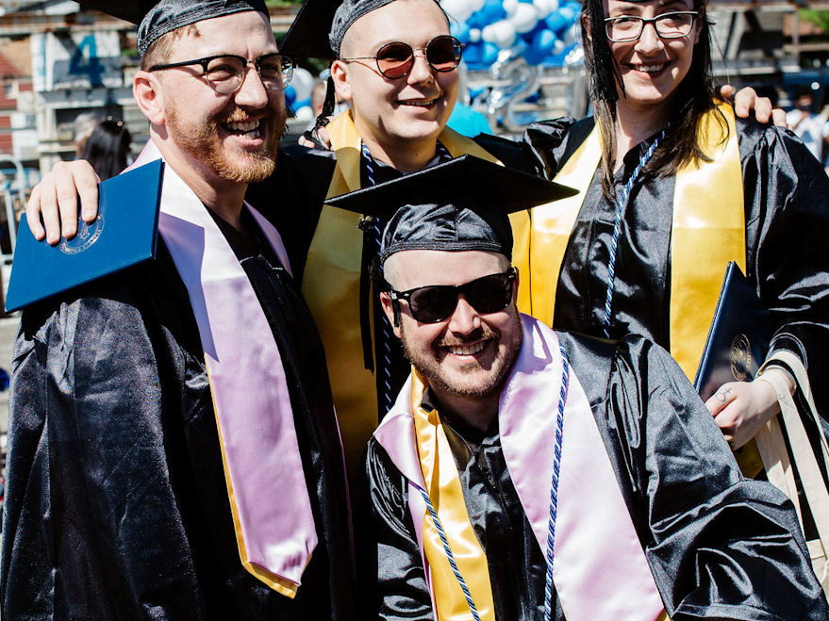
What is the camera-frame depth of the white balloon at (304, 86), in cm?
1225.0
